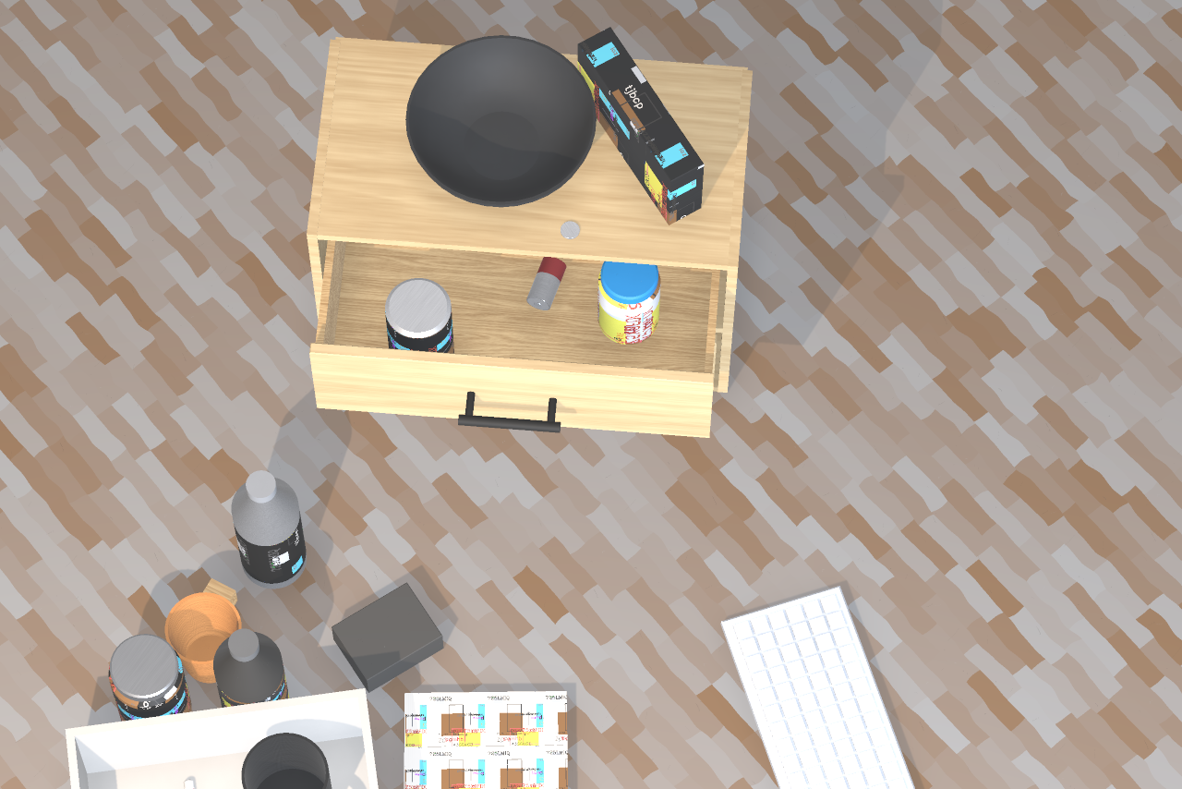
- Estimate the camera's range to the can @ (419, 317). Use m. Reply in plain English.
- I'd estimate 4.10 m.
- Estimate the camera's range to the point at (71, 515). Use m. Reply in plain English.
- I'd estimate 4.32 m.
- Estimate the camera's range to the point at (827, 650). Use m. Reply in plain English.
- I'd estimate 4.25 m.
